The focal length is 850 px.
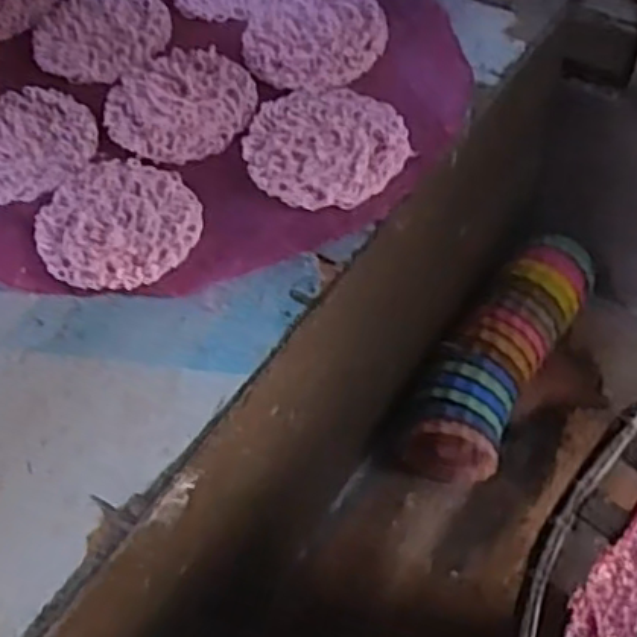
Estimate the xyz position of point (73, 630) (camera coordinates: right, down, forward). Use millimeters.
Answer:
(-95, 121, 326)

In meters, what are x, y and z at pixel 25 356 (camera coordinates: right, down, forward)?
(-0.136, 0.018, 0.386)

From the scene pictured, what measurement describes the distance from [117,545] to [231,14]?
320mm

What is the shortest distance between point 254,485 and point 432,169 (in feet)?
0.60

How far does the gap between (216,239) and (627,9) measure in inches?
14.95

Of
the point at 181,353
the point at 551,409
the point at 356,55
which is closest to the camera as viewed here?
the point at 181,353

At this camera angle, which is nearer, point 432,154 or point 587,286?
point 432,154

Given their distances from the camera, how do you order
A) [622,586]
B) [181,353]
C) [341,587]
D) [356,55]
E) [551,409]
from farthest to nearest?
[551,409]
[341,587]
[356,55]
[181,353]
[622,586]

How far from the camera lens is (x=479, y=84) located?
0.46 m

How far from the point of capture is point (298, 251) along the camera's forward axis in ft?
1.33

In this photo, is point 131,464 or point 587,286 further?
point 587,286

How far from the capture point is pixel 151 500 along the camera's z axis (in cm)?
34.0

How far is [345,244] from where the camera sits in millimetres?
406

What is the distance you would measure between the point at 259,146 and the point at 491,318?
234 millimetres

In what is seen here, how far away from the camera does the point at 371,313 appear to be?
45.5 centimetres

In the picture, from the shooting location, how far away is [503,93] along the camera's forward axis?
0.47 meters

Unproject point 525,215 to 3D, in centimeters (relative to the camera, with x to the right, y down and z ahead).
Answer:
(14.1, -7.1, 60.2)

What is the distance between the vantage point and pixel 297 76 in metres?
0.47

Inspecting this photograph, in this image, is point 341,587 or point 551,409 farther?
point 551,409

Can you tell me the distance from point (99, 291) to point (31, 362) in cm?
4.7

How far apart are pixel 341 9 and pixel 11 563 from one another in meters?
0.34

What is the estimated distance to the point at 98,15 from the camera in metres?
0.50

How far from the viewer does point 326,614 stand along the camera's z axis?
540 millimetres
